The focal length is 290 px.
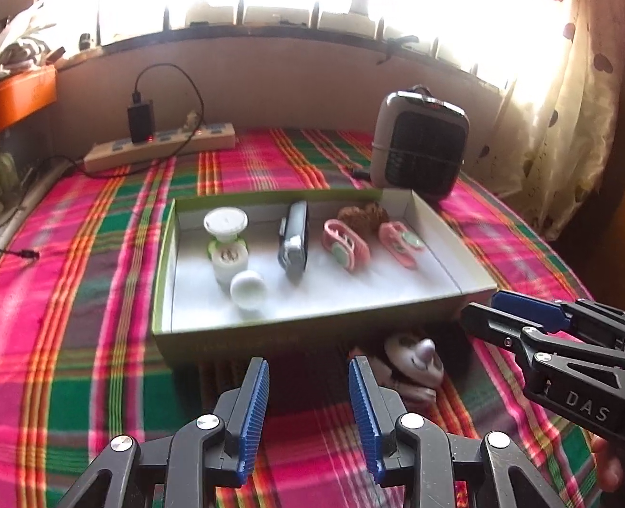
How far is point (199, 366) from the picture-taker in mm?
158

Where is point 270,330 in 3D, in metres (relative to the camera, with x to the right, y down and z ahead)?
(-0.022, 0.040, 0.151)

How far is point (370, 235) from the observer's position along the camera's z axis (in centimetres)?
28.2

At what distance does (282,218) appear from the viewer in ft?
0.91

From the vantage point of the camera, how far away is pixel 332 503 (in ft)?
0.35

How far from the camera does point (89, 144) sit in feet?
1.39

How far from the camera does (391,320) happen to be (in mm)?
176

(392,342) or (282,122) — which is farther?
(282,122)

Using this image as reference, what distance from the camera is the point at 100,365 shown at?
5.66 inches

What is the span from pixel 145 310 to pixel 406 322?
182 mm

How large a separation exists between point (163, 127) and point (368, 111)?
0.42 metres

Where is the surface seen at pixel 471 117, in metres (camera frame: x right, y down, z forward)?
(0.411, -0.372, 0.632)

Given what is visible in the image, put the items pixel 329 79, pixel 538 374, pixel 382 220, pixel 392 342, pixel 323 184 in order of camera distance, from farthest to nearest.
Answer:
pixel 329 79
pixel 323 184
pixel 382 220
pixel 392 342
pixel 538 374

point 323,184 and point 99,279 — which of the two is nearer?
point 99,279

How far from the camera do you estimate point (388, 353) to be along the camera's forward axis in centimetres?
16.3

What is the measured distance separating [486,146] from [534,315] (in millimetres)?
740

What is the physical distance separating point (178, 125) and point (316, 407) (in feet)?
1.77

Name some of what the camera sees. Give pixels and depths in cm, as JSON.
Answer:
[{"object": "shallow cardboard box", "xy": [309, 321], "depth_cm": 15.4}, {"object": "power strip", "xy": [161, 147], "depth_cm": 38.9}, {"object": "plush toy", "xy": [416, 360], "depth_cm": 15.6}]
